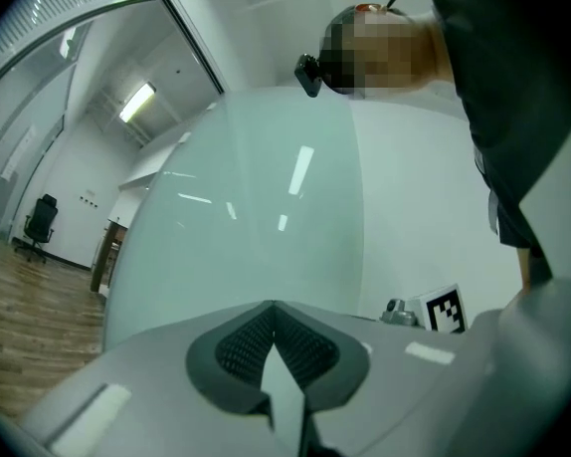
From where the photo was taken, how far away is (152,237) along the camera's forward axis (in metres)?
0.463

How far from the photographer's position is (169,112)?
181.5cm

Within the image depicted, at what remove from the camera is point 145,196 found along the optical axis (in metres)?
0.500

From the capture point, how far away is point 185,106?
1.795m

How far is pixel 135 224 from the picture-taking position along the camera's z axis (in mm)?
461

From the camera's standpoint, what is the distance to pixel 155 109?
173.0 centimetres

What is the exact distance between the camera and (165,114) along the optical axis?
1862mm
